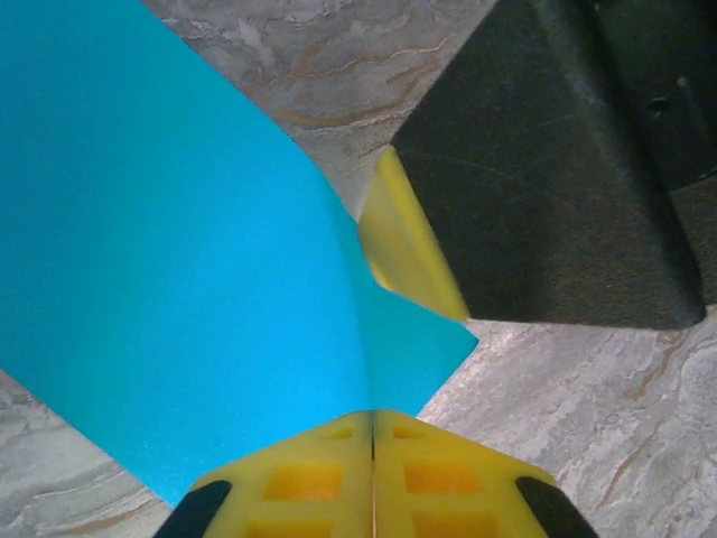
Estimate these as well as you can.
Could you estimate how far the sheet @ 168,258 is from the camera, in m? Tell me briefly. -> Roughly 0.129 m from the viewpoint.
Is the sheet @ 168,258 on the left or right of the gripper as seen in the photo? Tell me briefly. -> Looks like left.
